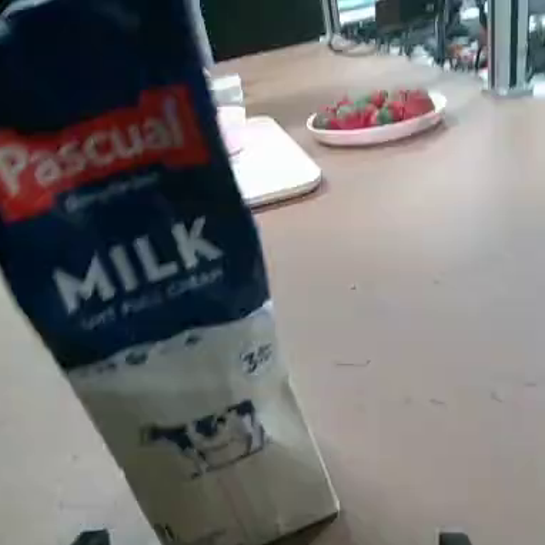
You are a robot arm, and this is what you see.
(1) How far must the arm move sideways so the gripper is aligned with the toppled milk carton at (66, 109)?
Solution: 0.050 metres to the left
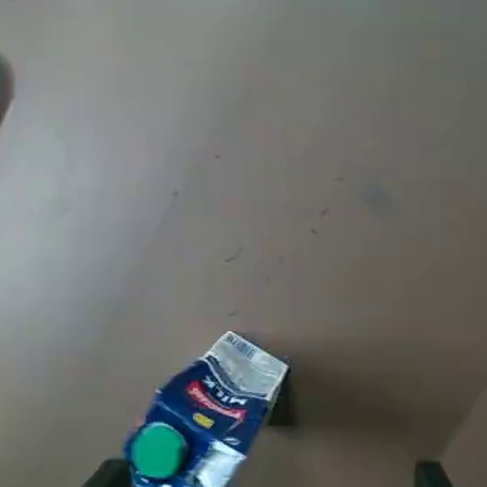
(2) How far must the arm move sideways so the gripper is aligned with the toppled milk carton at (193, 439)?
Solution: 0.060 metres to the left
